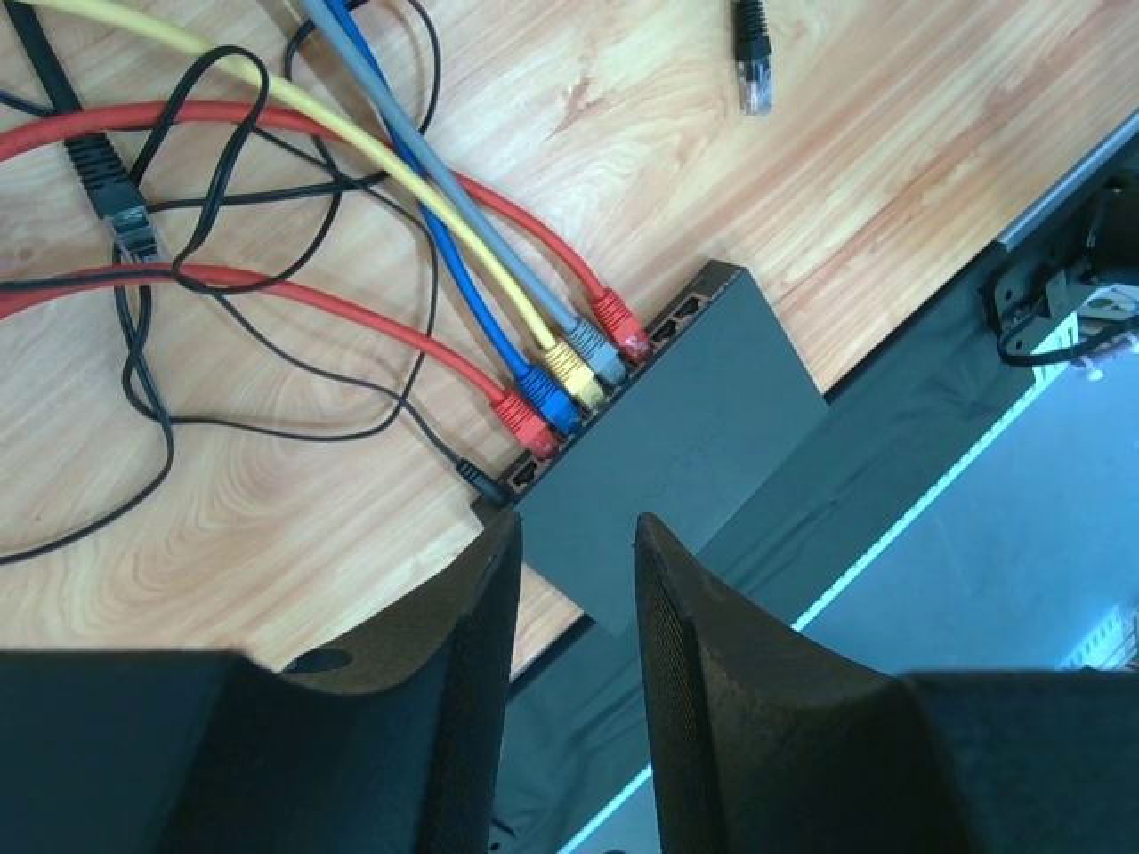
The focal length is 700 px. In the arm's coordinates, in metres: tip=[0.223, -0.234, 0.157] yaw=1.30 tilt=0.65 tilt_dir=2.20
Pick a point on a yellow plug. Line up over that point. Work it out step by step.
Yellow plug: at (566, 365)
Going straight down, the gripper lands at: (418, 362)
Error right in the picture ≈ 0.057 m
Error up in the picture ≈ -0.004 m
Picture right, in the arm's axes = (cos(yaw), sin(yaw)) = (cos(1.30), sin(1.30)) = (0.267, 0.964)
Picture up, in the arm's axes = (-sin(yaw), cos(yaw)) = (-0.964, 0.267)
Move = error right × picture right + error up × picture up = 0.057 × (0.267, 0.964) + (-0.004) × (-0.964, 0.267) = (0.019, 0.054) m
Target = tip + move = (0.223, -0.234) + (0.019, 0.054) = (0.242, -0.180) m
Distance to move = √(0.019² + 0.054²) = 0.057 m
Lined up before the move (within 0.02 m)? 0.057 ≥ 0.02, so no
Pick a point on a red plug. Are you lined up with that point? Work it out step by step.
Red plug: at (618, 321)
Going straight down, the gripper lands at: (418, 362)
Error right in the picture ≈ 0.081 m
Error up in the picture ≈ 0.012 m
Picture right, in the arm's axes = (cos(yaw), sin(yaw)) = (cos(1.30), sin(1.30)) = (0.267, 0.964)
Picture up, in the arm's axes = (-sin(yaw), cos(yaw)) = (-0.964, 0.267)
Move = error right × picture right + error up × picture up = 0.081 × (0.267, 0.964) + 0.012 × (-0.964, 0.267) = (0.010, 0.081) m
Target = tip + move = (0.223, -0.234) + (0.010, 0.081) = (0.233, -0.153) m
Distance to move = √(0.010² + 0.081²) = 0.082 m
Lined up (within 0.02 m)? 0.082 ≥ 0.02, so no
